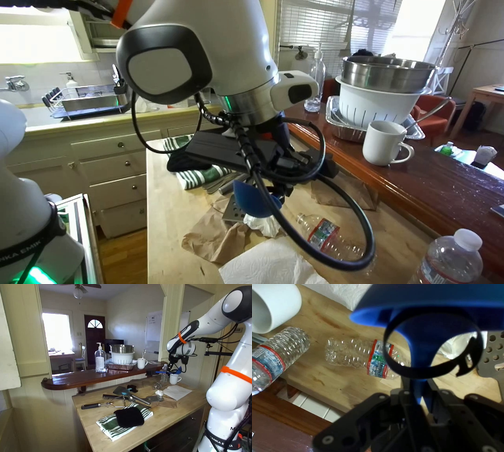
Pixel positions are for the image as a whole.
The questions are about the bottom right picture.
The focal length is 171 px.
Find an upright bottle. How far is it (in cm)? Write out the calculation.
Position in the image: (268, 358)
Endpoints: (256, 346), (277, 377)
Apparent size = √((277 − 256)² + (377 − 346)²) = 37 px
Real size ≈ 6.3 cm
Distance from the camera = focal length × real size ÷ apparent size = 171 × 6.3 ÷ 37 = 29.1 cm
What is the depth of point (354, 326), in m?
0.353
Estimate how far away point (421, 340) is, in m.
0.123
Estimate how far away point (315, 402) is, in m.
0.540
